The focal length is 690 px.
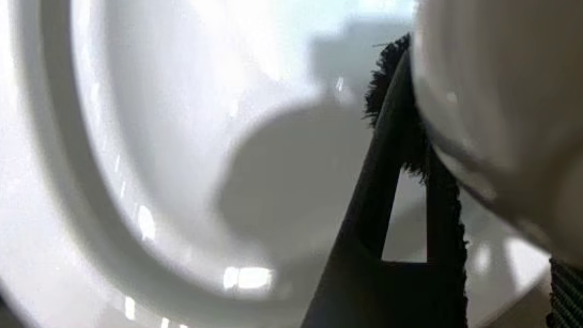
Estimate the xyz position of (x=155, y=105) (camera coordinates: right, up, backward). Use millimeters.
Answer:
(-77, 36, -428)

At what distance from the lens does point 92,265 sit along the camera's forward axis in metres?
0.358

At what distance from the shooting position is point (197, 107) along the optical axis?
1.472ft

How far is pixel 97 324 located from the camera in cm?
35.9

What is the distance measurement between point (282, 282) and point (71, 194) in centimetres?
11.9

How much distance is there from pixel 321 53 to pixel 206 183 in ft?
0.377

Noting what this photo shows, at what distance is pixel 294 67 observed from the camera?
47.1 centimetres

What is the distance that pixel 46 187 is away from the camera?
35.0 centimetres

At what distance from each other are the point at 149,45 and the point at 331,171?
0.438ft

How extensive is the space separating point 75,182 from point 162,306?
74mm

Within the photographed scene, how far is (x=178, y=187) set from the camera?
16.89 inches

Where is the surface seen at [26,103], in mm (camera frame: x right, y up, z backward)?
(-119, 29, -344)

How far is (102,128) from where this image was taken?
0.400 meters

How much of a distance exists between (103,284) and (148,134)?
3.94 inches

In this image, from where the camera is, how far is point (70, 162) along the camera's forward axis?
36.6 centimetres

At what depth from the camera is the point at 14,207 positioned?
352 mm

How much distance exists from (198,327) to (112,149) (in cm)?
11.3

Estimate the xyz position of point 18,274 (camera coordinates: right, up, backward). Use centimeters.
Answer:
(-12.4, -5.0, -35.9)
